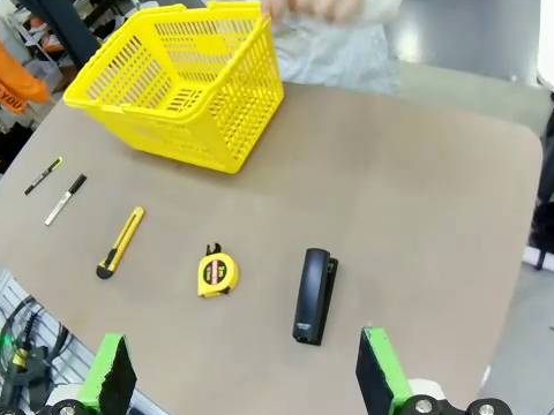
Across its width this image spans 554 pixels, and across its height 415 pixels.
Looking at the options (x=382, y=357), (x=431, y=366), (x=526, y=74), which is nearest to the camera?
(x=382, y=357)

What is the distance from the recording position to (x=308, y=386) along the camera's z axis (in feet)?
1.563

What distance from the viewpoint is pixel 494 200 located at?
0.505 meters

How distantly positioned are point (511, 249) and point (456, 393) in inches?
7.31

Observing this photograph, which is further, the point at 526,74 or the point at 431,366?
the point at 526,74

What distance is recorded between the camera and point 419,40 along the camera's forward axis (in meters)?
2.035

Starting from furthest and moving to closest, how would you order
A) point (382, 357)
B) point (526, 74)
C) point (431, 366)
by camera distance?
1. point (526, 74)
2. point (431, 366)
3. point (382, 357)

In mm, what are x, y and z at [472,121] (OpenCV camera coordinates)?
(290, -125, 568)

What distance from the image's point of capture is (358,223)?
56.1cm

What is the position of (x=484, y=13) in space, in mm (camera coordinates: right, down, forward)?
(1141, -1044, 1930)

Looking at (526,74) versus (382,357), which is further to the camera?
(526,74)

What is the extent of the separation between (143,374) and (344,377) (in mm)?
297

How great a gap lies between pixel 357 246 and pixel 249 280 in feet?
0.508

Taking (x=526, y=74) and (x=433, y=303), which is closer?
(x=433, y=303)

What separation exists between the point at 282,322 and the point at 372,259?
0.140 meters

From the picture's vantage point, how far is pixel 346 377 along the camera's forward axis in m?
0.465

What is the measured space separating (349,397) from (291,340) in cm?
10.4

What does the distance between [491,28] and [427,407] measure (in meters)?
2.299

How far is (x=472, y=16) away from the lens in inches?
77.11

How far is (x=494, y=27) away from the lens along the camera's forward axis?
186.2cm

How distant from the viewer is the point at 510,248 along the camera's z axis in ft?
1.530

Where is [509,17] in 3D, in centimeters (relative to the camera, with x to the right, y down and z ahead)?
(125.1, -99.5, 184.2)

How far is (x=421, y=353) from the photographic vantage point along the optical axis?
0.449m
